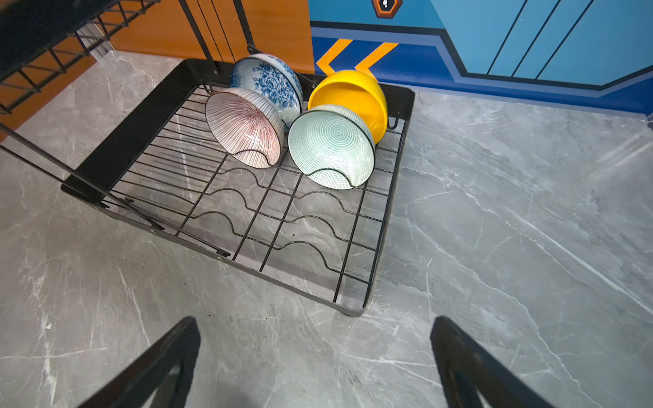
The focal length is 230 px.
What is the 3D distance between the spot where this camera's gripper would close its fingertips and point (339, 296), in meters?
0.184

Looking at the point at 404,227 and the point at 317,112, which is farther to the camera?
the point at 404,227

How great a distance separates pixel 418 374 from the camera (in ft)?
0.742

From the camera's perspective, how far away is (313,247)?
0.297 metres

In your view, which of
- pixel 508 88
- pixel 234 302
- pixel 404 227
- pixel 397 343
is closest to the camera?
pixel 397 343

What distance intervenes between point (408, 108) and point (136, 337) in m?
0.443

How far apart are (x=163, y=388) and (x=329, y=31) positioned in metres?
0.499

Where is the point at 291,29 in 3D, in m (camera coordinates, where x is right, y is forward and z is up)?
(-0.053, 0.444, 0.305)

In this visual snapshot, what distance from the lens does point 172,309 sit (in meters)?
0.278

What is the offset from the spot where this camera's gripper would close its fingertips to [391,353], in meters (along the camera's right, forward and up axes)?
(0.077, 0.142, -0.100)

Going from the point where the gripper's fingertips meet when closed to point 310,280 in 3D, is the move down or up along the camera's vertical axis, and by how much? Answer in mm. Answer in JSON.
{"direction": "down", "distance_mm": 44}

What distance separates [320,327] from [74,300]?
12.63 inches

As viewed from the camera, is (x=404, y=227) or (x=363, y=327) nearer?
(x=363, y=327)

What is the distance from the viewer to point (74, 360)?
10.34 inches

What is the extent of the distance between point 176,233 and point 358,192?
261 millimetres

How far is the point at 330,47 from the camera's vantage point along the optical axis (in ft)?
1.469

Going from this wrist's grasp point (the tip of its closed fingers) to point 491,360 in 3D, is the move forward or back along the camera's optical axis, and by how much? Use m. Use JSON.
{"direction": "back", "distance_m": 0.025}

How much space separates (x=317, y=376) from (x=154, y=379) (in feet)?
0.699

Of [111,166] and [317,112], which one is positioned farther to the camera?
[111,166]

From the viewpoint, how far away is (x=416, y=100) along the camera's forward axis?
407 mm

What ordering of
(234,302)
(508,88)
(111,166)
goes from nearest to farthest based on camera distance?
(234,302) → (111,166) → (508,88)

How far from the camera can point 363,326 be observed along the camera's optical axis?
0.250m

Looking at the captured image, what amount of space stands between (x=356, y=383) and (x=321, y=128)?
10.73 inches

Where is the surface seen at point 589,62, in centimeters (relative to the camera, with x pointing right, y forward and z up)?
(40.7, 34.3, 18.9)

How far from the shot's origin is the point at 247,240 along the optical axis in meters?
0.310

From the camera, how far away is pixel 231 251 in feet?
1.003

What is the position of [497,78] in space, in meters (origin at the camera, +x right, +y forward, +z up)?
(0.312, 0.398, 0.194)
